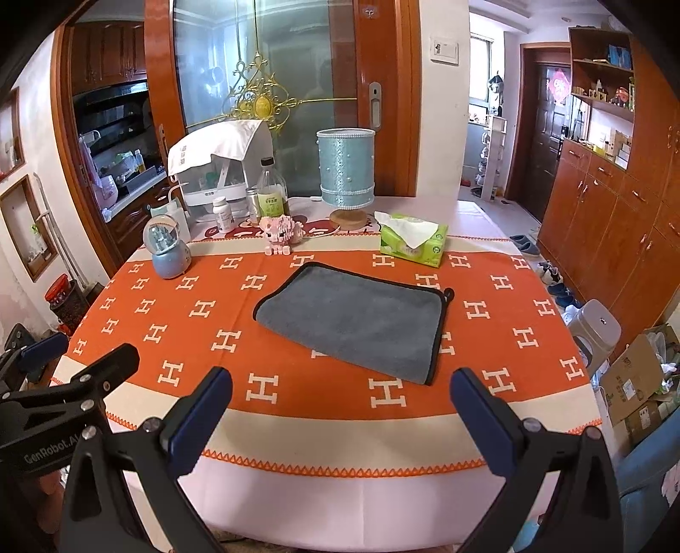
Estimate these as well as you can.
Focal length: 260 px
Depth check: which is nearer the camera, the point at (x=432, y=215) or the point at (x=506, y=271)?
Looks like the point at (x=506, y=271).

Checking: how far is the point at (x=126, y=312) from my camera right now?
About 0.462m from the camera.

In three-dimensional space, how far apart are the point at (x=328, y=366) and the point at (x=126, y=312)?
Straight line: 0.506m.

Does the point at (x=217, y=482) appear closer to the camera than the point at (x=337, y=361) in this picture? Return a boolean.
True

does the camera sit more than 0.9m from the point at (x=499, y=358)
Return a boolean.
False

